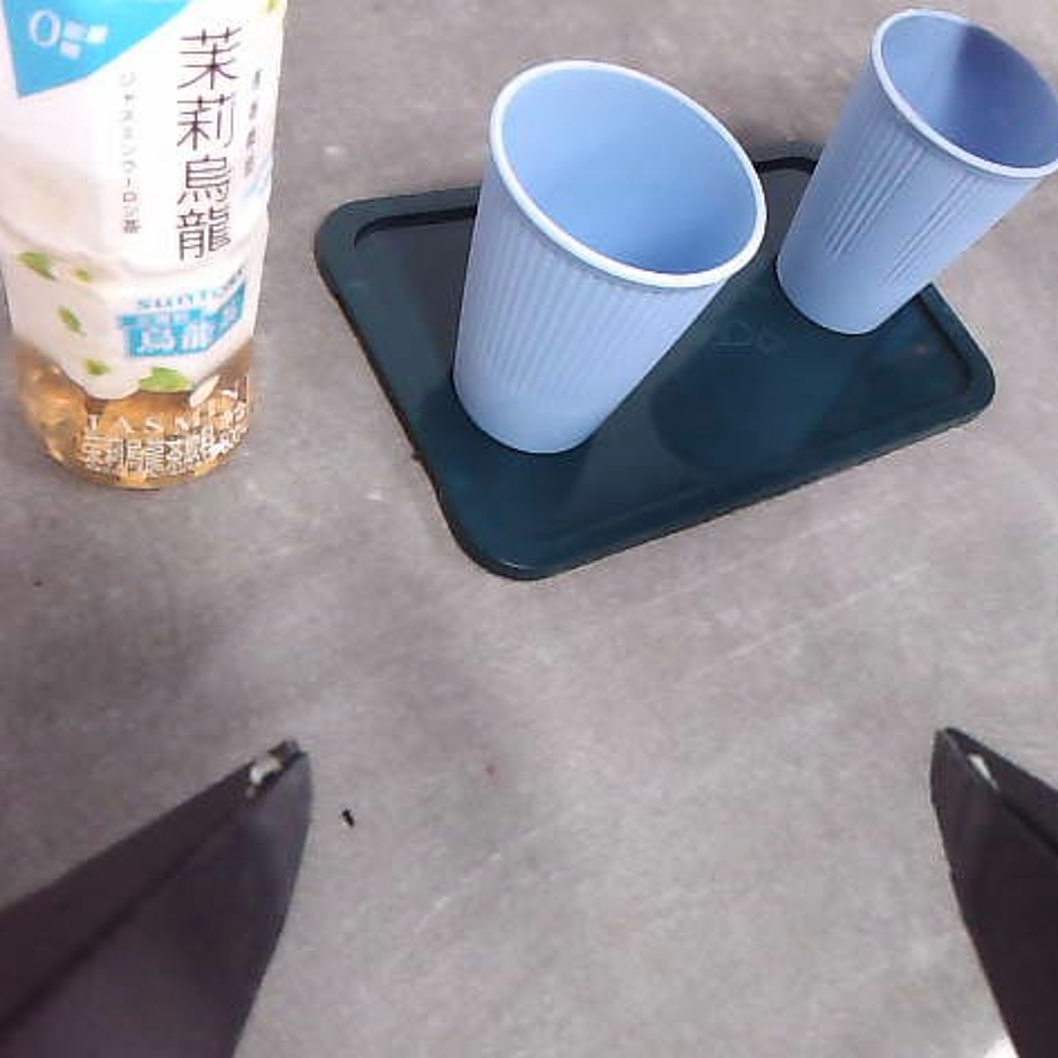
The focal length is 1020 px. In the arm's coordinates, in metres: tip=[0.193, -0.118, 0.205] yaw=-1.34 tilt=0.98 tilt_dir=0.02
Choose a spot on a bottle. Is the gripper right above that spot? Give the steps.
Bottle: at (117, 99)
Spot straight below the gripper: (424, 1011)
Offset right in the image ≈ -0.091 m
Offset up in the image ≈ 0.127 m
Image right, in the arm's axes = (cos(yaw), sin(yaw)) = (cos(-1.34), sin(-1.34)) = (0.229, -0.973)
Image up, in the arm's axes = (-sin(yaw), cos(yaw)) = (0.973, 0.229)
Move = offset right * image right + offset up * image up = -0.091 * (0.229, -0.973) + 0.127 * (0.973, 0.229) = (0.103, 0.118) m
New position = tip + move = (0.193, -0.118) + (0.103, 0.118) = (0.296, 0.000) m
Length of the move = sqrt(0.103^2 + 0.118^2) = 0.157 m
Lined up (within 0.02 m)? 0.157 >= 0.02, so no
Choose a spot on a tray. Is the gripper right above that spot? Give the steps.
Tray: at (765, 402)
Spot straight below the gripper: (424, 1011)
Offset right in the image ≈ 0.112 m
Offset up in the image ≈ 0.225 m
Image right, in the arm's axes = (cos(yaw), sin(yaw)) = (cos(-1.34), sin(-1.34)) = (0.229, -0.973)
Image up, in the arm's axes = (-sin(yaw), cos(yaw)) = (0.973, 0.229)
Move = offset right * image right + offset up * image up = 0.112 * (0.229, -0.973) + 0.225 * (0.973, 0.229) = (0.245, -0.057) m
New position = tip + move = (0.193, -0.118) + (0.245, -0.057) = (0.438, -0.175) m
Length of the move = sqrt(0.245^2 + (-0.057)^2) = 0.252 m
Lined up (within 0.02 m)? 0.252 >= 0.02, so no
